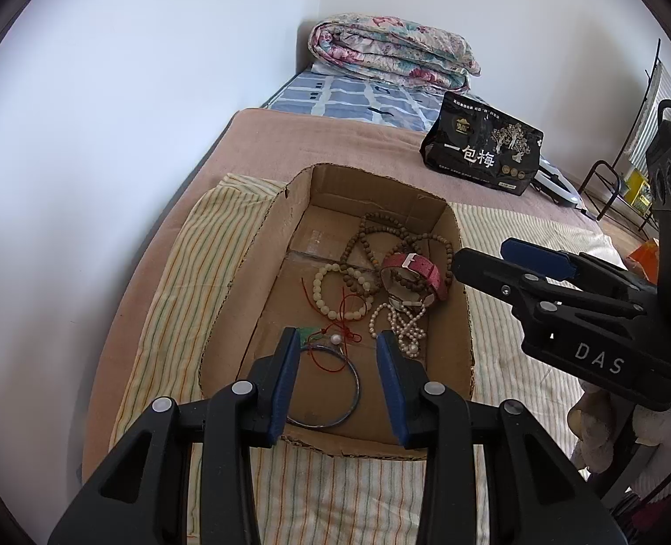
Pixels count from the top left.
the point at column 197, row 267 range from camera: 25.5 cm.
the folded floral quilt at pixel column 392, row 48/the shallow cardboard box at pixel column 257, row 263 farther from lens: The folded floral quilt.
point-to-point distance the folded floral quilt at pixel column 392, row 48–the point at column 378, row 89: 24.4 cm.
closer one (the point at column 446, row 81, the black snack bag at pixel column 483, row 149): The black snack bag at pixel column 483, row 149.
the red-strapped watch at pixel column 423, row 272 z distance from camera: 21.5 cm.
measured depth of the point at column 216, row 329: 16.1 cm.
